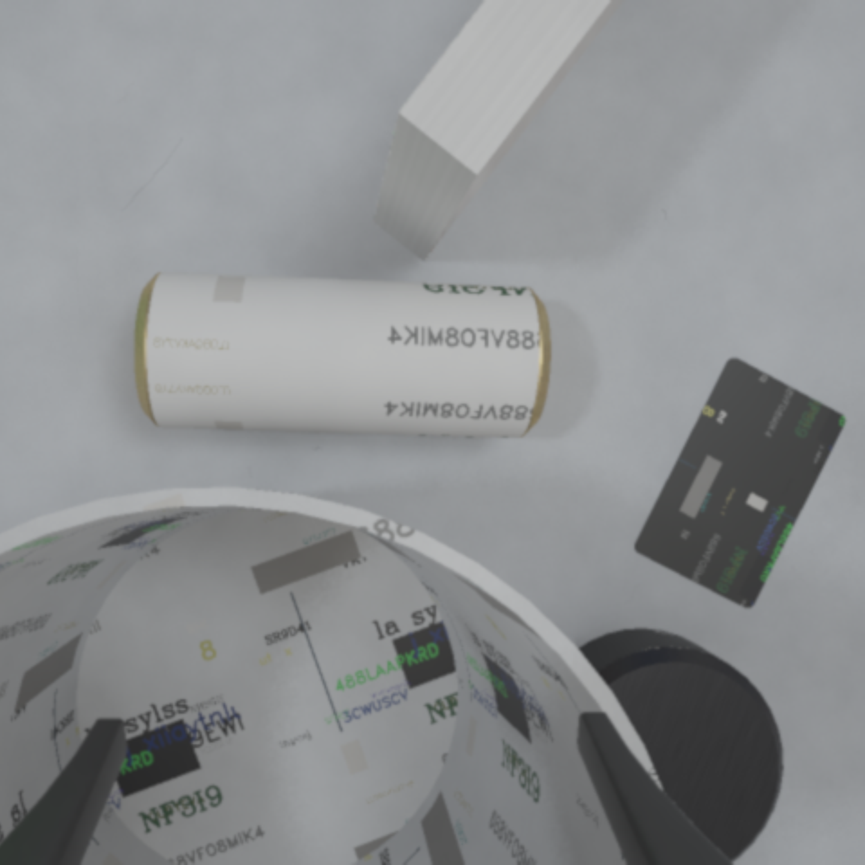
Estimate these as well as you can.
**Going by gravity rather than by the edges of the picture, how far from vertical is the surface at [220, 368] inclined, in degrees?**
74

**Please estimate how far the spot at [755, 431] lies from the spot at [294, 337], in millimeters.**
188

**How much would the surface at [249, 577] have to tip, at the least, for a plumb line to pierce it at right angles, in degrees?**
0

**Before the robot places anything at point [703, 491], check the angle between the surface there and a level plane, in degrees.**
0

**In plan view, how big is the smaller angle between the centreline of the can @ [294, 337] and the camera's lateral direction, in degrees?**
2

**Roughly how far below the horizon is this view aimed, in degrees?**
82

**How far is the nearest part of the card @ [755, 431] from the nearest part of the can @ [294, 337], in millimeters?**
66

